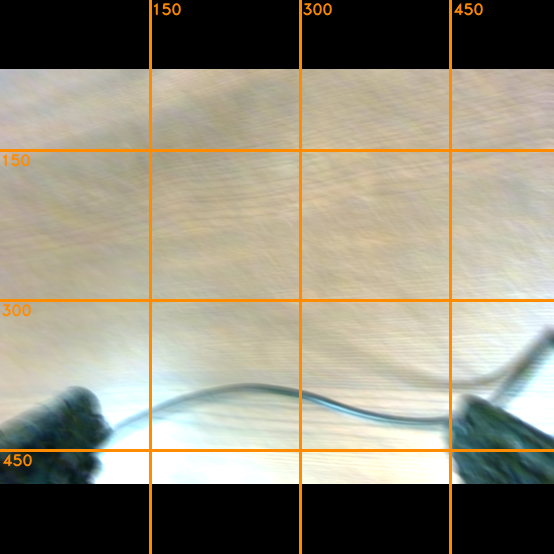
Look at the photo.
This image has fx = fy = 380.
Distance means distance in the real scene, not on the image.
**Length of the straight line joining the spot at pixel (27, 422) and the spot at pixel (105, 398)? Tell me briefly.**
Roughly 12.4 in in a straight line.

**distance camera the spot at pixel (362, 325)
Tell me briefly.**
Approximately 10.5 in.

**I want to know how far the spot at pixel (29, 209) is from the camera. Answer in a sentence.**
The depth is 14.7 in.

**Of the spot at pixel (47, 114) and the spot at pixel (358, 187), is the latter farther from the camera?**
No

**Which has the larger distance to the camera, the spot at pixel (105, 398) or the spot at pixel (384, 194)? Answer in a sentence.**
The spot at pixel (105, 398) lies farther out.

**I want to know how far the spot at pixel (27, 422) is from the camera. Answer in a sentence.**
Its depth is about 2.9 in.

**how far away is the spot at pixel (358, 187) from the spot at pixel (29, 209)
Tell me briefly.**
About 12.8 in apart.

